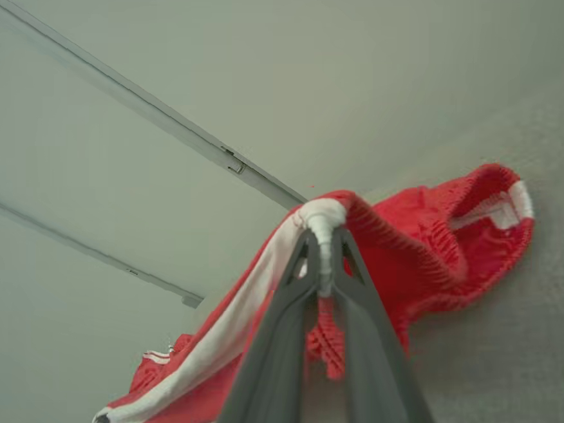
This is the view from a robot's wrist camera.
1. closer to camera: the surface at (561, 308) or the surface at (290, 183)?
the surface at (561, 308)
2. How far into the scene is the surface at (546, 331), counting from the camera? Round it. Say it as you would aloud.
thirteen centimetres
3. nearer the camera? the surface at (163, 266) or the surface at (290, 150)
the surface at (290, 150)
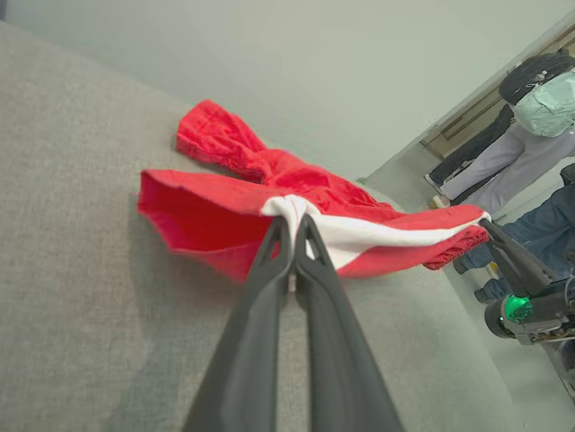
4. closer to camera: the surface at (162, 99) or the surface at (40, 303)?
the surface at (40, 303)
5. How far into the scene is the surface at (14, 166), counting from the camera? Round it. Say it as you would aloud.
fifteen centimetres
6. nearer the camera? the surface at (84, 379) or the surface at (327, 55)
the surface at (84, 379)
